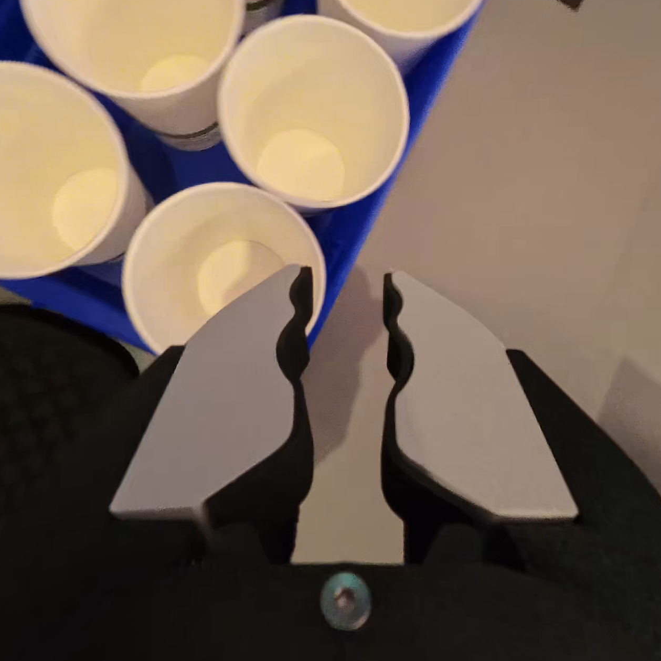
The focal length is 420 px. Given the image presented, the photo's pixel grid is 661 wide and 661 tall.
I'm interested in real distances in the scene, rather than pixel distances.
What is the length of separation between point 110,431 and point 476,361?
71mm

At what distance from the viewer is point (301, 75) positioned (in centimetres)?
21.7

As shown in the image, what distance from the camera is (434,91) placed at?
0.209 m

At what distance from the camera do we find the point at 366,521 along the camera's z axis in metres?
0.333

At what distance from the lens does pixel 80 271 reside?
0.282 meters

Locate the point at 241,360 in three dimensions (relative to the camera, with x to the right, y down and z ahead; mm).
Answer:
(-18, 6, 90)

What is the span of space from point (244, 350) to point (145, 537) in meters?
0.041

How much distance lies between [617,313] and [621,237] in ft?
0.245

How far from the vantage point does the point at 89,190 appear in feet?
0.912

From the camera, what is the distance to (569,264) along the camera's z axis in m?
0.340

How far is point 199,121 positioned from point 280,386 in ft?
0.681

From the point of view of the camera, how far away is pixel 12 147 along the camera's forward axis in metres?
0.215

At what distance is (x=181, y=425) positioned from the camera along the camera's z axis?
0.077 meters

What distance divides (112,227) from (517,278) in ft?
0.943

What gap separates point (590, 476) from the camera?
0.067 m

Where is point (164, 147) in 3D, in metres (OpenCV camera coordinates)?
(-0.113, -0.126, 0.288)

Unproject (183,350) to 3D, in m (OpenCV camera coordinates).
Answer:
(-0.032, 0.004, 0.094)
